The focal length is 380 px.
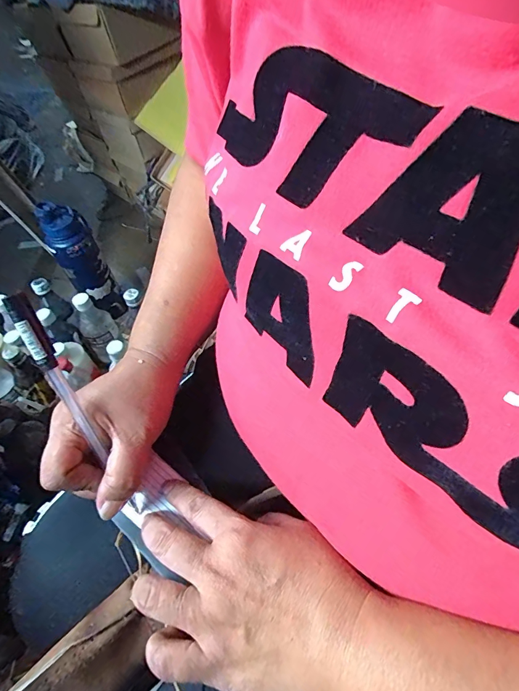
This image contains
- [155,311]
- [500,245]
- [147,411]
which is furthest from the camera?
[155,311]

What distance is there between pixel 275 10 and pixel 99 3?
33.19 inches

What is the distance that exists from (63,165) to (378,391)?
5.298ft

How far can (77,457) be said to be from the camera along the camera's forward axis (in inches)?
9.67

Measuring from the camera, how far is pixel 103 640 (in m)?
0.227

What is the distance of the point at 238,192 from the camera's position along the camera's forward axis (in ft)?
0.580

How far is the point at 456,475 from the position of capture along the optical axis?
0.429ft

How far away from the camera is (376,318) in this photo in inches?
5.10

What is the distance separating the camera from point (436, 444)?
13.0cm

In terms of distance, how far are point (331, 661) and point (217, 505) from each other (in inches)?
3.95

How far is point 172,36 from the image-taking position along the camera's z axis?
89.6 centimetres

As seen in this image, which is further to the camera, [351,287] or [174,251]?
[174,251]

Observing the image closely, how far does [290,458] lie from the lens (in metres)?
0.218

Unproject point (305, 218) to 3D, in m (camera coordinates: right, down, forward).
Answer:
(0.018, -0.050, 0.150)

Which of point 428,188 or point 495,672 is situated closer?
point 428,188

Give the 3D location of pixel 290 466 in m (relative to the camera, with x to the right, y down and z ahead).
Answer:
(0.018, 0.070, 0.222)

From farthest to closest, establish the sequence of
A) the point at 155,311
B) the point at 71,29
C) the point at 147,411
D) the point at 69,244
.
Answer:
the point at 71,29 → the point at 69,244 → the point at 155,311 → the point at 147,411

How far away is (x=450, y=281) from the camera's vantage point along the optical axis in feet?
0.390

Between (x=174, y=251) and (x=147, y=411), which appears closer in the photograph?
(x=147, y=411)

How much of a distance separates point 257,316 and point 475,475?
11.4 cm

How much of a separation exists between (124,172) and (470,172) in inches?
48.45

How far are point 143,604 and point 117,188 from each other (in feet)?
3.914

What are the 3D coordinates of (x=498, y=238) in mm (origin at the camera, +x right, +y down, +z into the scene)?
(70, -32, 113)
